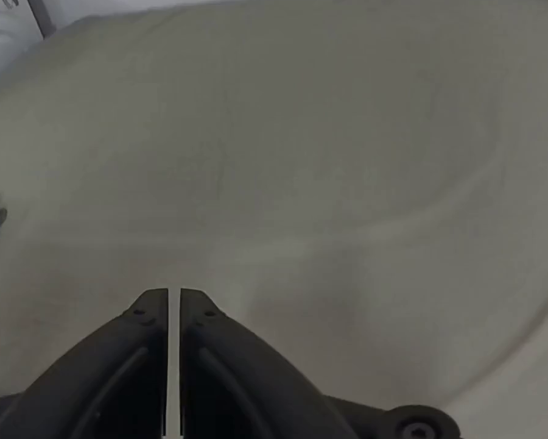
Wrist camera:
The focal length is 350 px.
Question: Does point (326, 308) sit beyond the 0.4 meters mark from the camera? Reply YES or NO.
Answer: NO.

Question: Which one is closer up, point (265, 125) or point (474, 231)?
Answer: Point (474, 231).

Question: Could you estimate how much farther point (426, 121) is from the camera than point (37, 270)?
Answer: Approximately 0.101 meters.

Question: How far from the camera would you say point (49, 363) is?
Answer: Approximately 0.253 meters.

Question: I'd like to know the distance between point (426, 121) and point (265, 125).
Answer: Approximately 0.214 meters.

